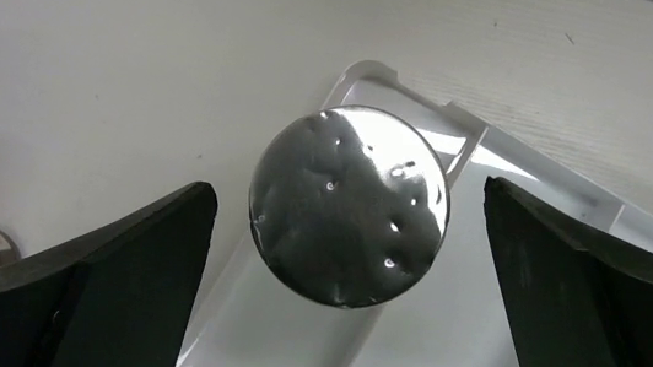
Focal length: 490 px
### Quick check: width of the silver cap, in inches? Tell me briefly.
Around 2.2 in across.

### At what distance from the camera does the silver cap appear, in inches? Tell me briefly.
5.3 in.

